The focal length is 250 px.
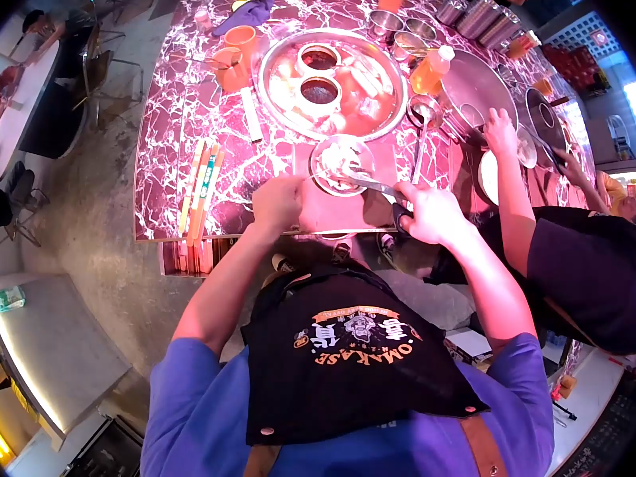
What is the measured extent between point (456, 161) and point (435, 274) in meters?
0.36

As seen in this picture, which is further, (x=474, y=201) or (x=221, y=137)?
(x=474, y=201)

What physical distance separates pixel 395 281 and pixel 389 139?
102.3cm

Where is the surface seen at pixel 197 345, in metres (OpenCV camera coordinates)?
(-0.171, 0.152, 0.295)

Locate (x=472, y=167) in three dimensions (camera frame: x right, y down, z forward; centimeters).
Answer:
(49.1, -22.7, 64.0)

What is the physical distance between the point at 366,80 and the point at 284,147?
35.6cm

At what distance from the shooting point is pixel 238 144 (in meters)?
0.58

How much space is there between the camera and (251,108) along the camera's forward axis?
0.53 m

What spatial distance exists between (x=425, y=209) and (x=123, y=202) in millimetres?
1874

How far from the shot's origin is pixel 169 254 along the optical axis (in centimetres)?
71.2

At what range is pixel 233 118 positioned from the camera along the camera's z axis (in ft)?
1.90

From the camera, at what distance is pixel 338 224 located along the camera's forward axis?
1.985 ft

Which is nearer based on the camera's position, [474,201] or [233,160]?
[233,160]

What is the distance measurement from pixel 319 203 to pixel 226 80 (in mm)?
417

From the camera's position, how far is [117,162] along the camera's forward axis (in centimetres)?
144.2

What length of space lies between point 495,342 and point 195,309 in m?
0.48

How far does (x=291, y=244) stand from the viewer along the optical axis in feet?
4.58

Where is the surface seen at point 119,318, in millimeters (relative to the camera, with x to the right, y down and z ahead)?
(-1437, 571, 1262)

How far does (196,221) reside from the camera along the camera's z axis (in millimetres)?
573

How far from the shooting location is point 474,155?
63.4 centimetres
